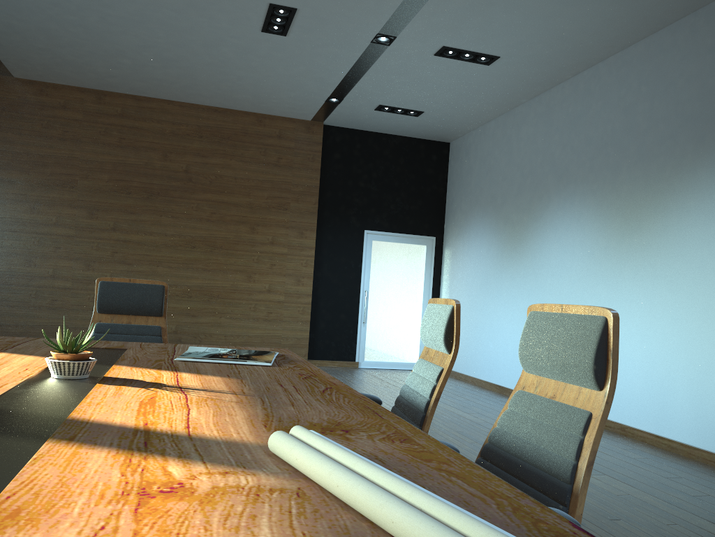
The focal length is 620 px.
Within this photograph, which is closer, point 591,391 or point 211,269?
point 591,391

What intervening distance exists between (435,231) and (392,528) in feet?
30.9

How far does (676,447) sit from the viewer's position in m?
5.08

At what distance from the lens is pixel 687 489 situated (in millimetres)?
4031

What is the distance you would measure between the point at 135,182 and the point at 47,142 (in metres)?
1.22

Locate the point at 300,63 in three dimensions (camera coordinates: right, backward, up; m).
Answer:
(-0.65, -7.03, 2.66)

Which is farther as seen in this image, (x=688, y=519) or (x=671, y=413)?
(x=671, y=413)

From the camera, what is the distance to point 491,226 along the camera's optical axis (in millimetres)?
8515

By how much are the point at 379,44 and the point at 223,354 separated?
4.73 m

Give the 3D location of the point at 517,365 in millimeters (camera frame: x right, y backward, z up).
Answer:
(1966, -7624, -840)

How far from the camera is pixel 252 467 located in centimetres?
107

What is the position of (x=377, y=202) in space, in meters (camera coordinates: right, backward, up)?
(0.31, -9.74, 1.49)

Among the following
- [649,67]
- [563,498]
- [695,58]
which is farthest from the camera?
[649,67]

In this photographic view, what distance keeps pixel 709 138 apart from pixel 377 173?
17.7 feet

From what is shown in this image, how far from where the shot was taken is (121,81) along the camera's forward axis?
8.10m

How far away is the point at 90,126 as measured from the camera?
8.50 m

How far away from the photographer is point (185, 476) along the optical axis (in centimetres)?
99

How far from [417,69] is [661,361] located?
4.03 metres

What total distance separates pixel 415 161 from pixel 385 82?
252cm

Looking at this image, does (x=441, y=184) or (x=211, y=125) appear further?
(x=441, y=184)

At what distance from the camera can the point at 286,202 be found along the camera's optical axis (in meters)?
9.25

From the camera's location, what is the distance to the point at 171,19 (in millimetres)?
6116

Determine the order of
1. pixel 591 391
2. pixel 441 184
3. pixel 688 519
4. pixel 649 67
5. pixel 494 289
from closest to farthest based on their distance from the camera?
pixel 591 391, pixel 688 519, pixel 649 67, pixel 494 289, pixel 441 184
